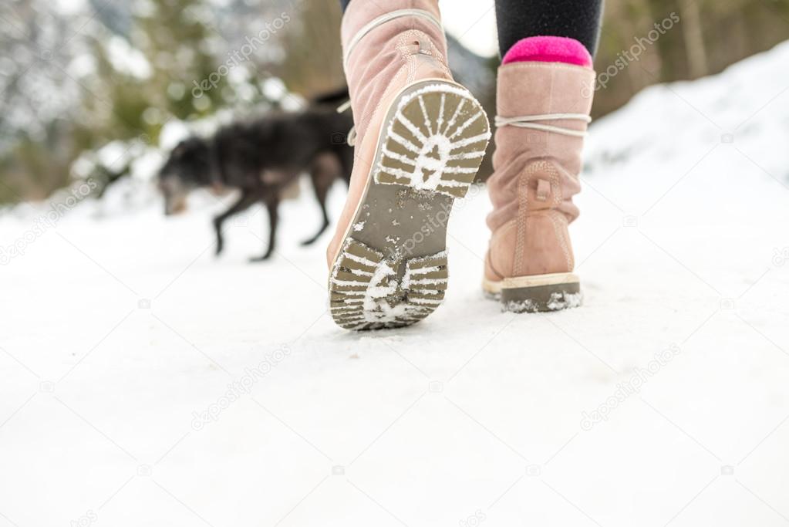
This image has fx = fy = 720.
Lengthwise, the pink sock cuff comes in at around 85 millimetres.
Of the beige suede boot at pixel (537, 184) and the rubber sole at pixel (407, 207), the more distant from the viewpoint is the beige suede boot.
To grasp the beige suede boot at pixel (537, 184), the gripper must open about 100 millimetres.
